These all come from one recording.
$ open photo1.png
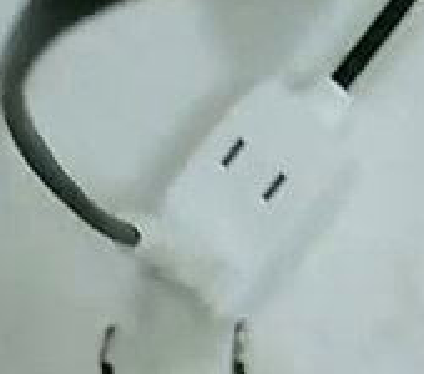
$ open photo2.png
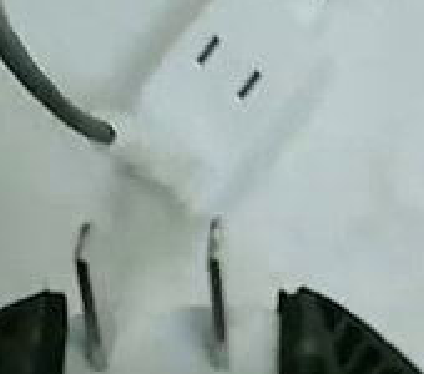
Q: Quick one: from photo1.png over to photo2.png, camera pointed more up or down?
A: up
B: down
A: B
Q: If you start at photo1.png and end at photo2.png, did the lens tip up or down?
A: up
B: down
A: B
